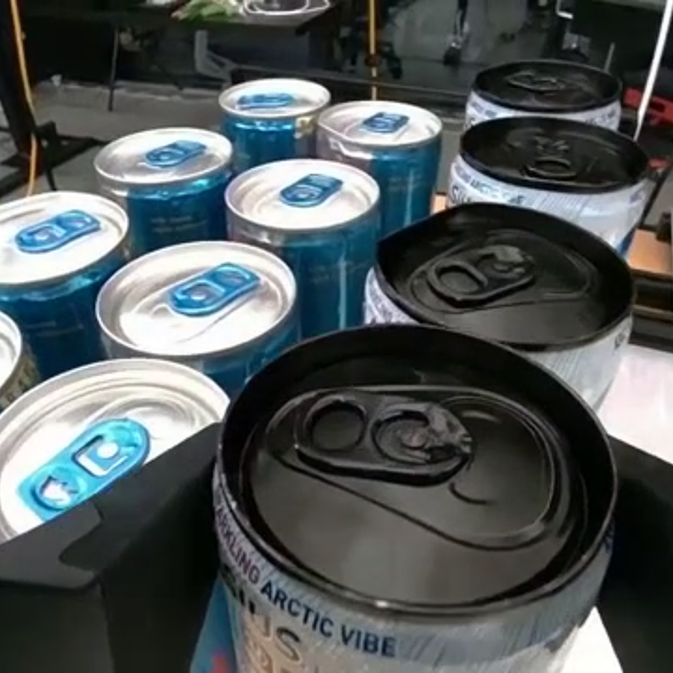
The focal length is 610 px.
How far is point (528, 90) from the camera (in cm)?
22.3
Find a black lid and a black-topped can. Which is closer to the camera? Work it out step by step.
Black lid: pixel (543, 152), depth ~ 17.6 cm
Black-topped can: pixel (414, 479), depth ~ 8.0 cm
Comparison: 8.0 < 17.6
Closer: black-topped can
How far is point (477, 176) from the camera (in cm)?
16.9
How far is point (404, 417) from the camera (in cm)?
8.8
